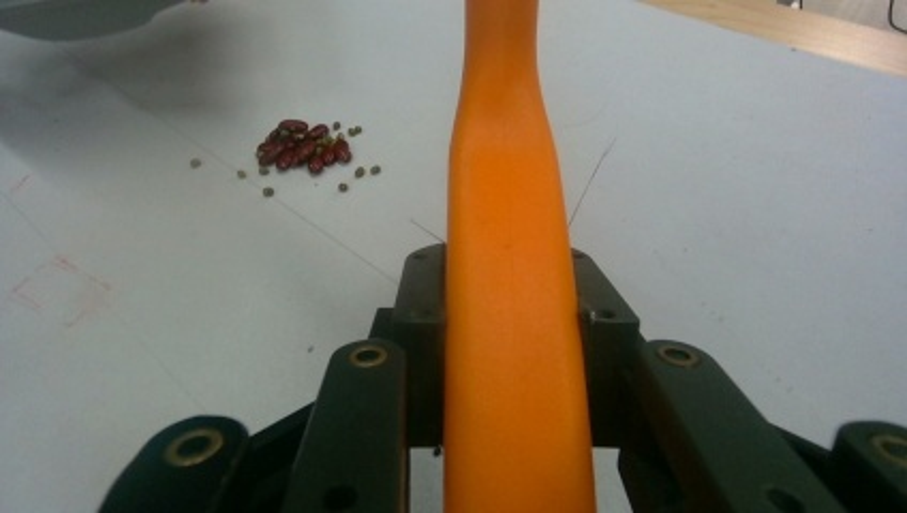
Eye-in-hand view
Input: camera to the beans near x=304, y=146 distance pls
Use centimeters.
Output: 26.1 centimeters
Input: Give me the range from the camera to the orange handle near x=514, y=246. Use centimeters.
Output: 8.8 centimeters
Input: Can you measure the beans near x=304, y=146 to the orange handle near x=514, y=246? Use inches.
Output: 8.1 inches
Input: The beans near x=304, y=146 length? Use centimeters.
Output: 5.1 centimeters
